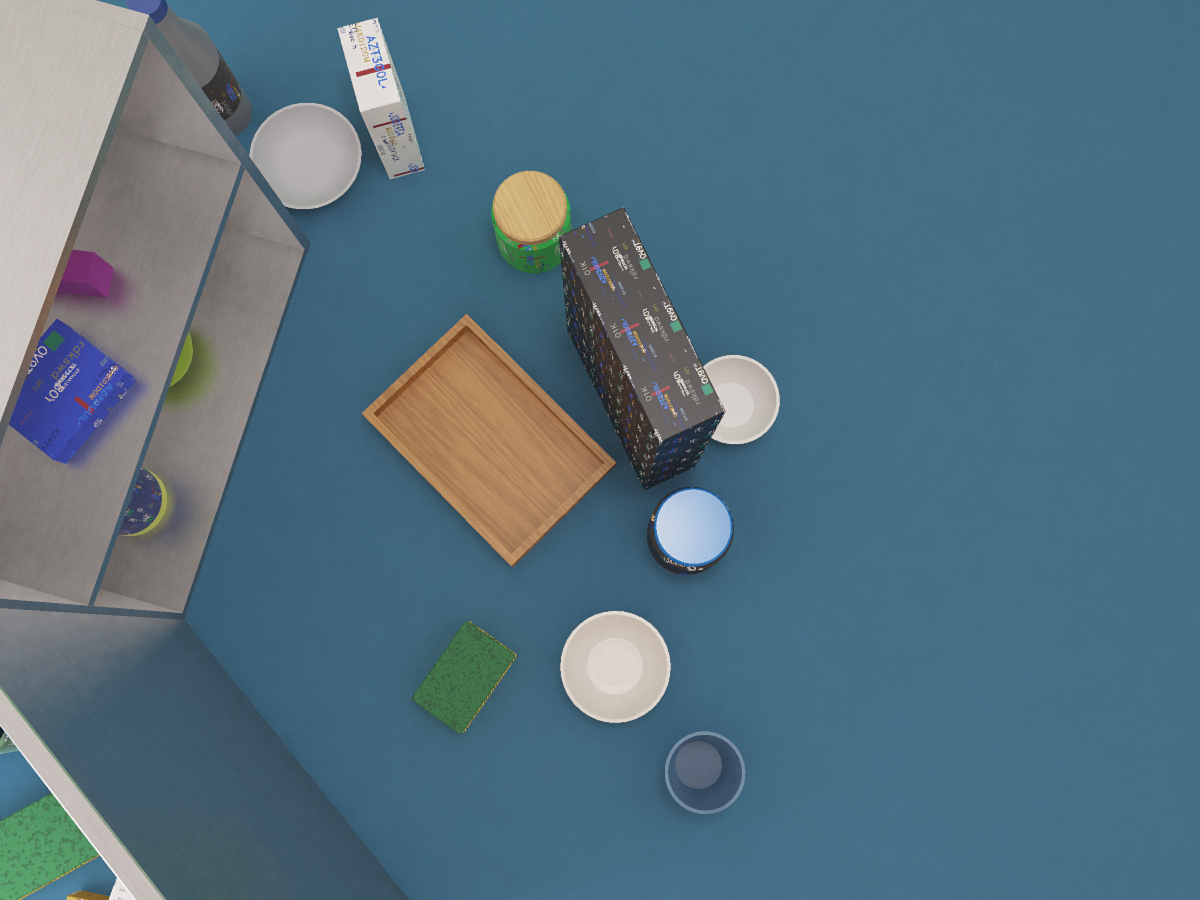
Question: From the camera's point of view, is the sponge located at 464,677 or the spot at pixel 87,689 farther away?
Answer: The more distant is the sponge located at 464,677.

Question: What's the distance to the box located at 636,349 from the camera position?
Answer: That's 96.4 centimeters.

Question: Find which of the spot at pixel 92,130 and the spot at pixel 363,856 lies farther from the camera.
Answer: The spot at pixel 363,856, I'd say.

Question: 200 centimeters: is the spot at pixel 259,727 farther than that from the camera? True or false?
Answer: false

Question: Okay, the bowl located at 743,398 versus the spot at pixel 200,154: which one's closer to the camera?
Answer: The spot at pixel 200,154 is nearer the lens.

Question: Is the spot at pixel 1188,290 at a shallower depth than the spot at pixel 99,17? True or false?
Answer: false

